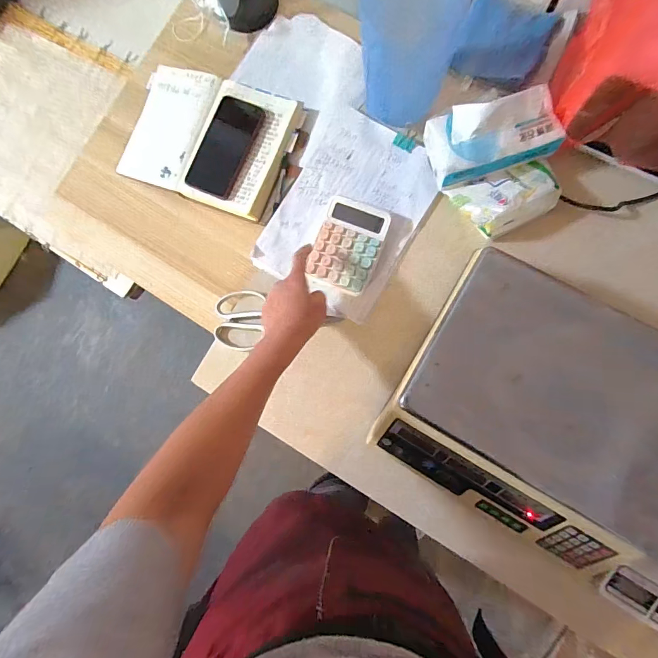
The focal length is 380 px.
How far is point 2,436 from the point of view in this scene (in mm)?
1411

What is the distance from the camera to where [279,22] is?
67.5cm

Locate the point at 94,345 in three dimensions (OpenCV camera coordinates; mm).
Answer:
(-873, 60, 1405)

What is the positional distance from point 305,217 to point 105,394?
1.21m

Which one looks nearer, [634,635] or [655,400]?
[655,400]

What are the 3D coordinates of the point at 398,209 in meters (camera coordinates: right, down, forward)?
(0.110, -0.191, 0.599)

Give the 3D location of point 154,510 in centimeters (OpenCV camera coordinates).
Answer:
(-14.2, 14.7, 30.6)

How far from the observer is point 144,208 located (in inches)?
25.96

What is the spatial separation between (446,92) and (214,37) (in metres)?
0.42

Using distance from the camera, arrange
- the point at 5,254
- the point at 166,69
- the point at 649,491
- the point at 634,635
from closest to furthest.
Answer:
the point at 649,491, the point at 634,635, the point at 166,69, the point at 5,254

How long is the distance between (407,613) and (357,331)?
0.35 metres

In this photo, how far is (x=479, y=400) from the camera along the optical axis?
45.0cm

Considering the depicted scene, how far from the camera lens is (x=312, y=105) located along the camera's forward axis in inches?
25.04

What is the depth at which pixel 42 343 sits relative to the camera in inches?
56.57

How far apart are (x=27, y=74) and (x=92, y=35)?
0.21 metres

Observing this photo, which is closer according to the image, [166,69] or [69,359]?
[166,69]

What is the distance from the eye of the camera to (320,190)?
61.3 centimetres

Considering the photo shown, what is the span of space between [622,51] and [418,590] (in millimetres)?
721

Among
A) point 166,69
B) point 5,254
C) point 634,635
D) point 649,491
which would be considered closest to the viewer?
point 649,491

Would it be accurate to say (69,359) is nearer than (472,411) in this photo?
No

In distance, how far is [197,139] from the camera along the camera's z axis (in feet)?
2.06

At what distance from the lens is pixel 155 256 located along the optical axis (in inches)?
25.75

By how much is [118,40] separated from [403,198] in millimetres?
1011
